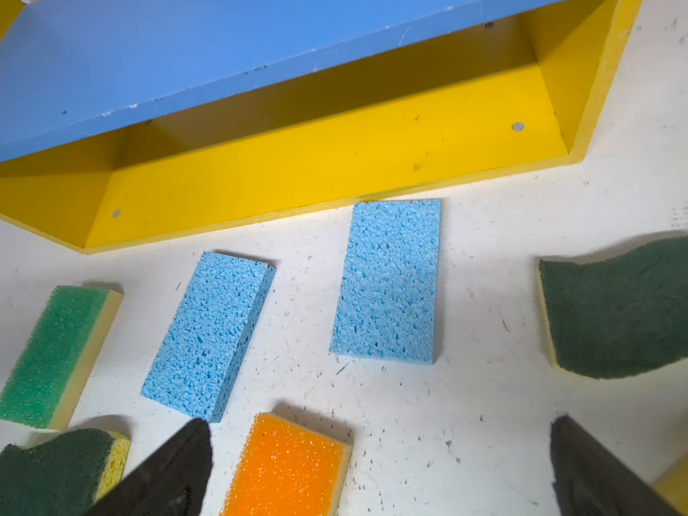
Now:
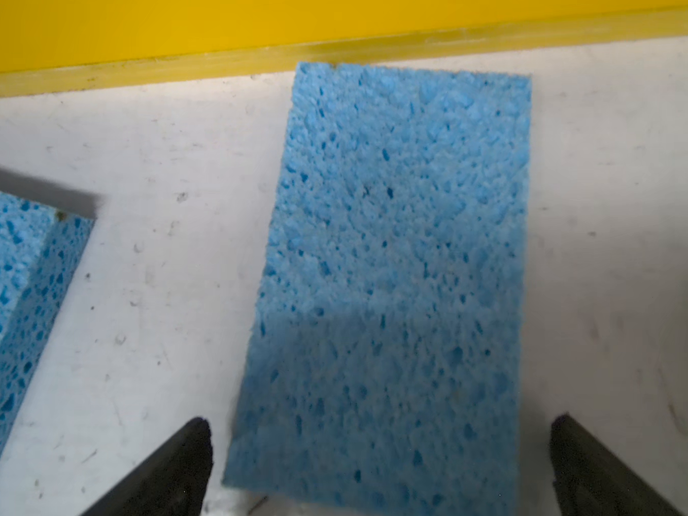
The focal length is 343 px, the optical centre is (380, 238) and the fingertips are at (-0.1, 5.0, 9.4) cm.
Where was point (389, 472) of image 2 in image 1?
[387, 343]
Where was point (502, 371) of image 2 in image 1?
[427, 305]
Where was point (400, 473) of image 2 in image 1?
[391, 342]
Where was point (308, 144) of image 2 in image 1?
[357, 232]
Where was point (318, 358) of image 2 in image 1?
[361, 307]
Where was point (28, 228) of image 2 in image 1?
[257, 271]
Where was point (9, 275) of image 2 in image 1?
[252, 288]
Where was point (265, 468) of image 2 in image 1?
[343, 344]
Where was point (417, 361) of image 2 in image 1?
[396, 305]
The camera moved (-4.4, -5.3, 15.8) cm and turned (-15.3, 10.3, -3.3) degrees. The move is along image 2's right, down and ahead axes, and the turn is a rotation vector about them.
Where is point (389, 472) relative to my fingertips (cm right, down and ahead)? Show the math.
In image 1: (387, 343)
Lens distortion: small
Corrected for the turn = (387, 343) rotated by (15.3, -10.3, 3.3) degrees = (322, 247)
Shift in y = 247 - 472 = -225 px
Pixels from centre = 247 - 238 = 9 px
Depth = (focal length * move down - pixels from centre * move ahead) / shift = (343 * (-5.3) - 9 * 15.8) / (-225) = (-1817.9 - 142.2) / (-225) = -1960.1 / (-225) = 8.7 cm
Right of the camera: about 0.2 cm
Down from the camera: about 5.6 cm
From the fingertips = (right, down, depth) - fingertips = (0.2, 5.6, 8.7) - (-0.1, 5.0, 9.4) = (0.3, 0.6, -0.7) cm
Would closing now pinch that exact spot? yes
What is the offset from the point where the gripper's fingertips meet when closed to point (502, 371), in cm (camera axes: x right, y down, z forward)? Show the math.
In image 1: (427, 305)
Lens distortion: small
Corrected for the turn = (427, 305) rotated by (15.3, -10.3, 3.3) degrees = (363, 213)
Shift in y = 213 - 371 = -158 px
Pixels from centre = 213 - 238 = -25 px
Depth = (focal length * move down - pixels from centre * move ahead) / shift = (343 * (-5.3) - (-25) * 15.8) / (-158) = (-1817.9 - (-395)) / (-158) = -1422.9 / (-158) = 9.0 cm
Right of the camera: about 3.2 cm
Down from the camera: about 3.3 cm
From the fingertips = (right, down, depth) - fingertips = (3.2, 3.3, 9.0) - (-0.1, 5.0, 9.4) = (3.3, -1.7, -0.4) cm
Would closing now pinch that exact spot? maybe
